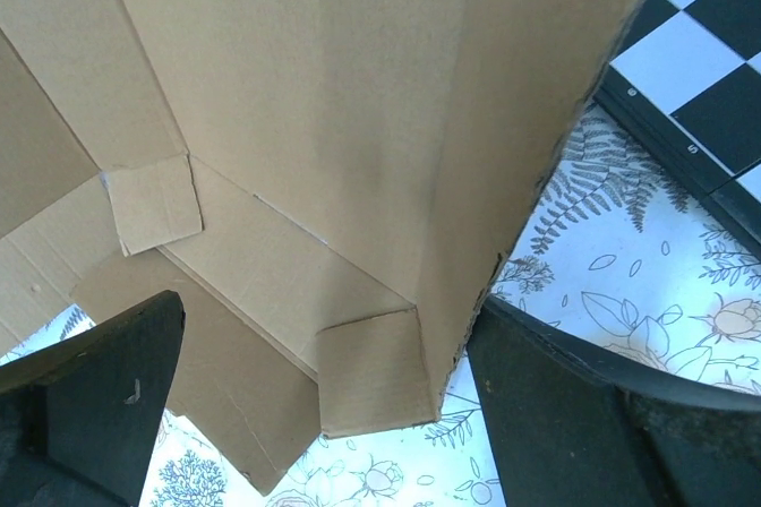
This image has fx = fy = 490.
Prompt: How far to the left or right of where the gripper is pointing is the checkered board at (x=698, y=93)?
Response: right 16.1 cm

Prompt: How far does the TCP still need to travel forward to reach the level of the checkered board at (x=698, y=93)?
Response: 10.0 cm

